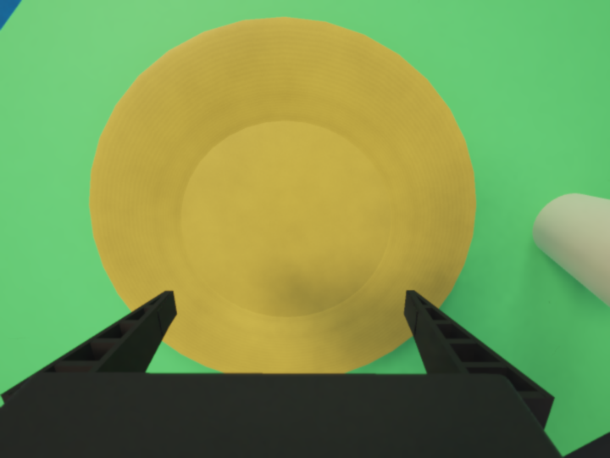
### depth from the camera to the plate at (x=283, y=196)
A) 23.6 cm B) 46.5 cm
A

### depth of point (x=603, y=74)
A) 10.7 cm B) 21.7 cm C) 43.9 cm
B

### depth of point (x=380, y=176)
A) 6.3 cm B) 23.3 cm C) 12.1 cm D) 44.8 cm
B

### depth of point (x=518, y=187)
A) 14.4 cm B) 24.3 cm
B

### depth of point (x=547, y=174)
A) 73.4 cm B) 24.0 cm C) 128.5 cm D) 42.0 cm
B

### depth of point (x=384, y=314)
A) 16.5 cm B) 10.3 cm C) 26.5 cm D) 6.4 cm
C

